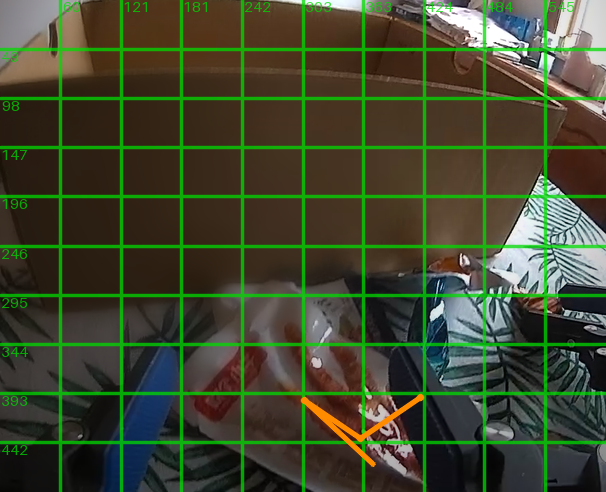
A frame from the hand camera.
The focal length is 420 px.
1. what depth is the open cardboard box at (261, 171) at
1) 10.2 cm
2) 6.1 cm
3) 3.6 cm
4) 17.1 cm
4) 17.1 cm
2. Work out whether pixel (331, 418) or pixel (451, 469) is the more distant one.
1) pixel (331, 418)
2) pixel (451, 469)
1) pixel (331, 418)
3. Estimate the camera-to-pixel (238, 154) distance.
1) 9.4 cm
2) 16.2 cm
2) 16.2 cm
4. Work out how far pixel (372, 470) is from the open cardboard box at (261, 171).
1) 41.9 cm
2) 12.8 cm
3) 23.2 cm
2) 12.8 cm
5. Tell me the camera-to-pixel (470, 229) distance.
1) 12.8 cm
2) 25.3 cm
2) 25.3 cm
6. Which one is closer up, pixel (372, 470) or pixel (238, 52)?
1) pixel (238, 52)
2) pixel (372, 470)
2) pixel (372, 470)
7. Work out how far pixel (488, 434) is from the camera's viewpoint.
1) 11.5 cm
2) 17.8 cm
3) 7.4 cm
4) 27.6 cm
3) 7.4 cm
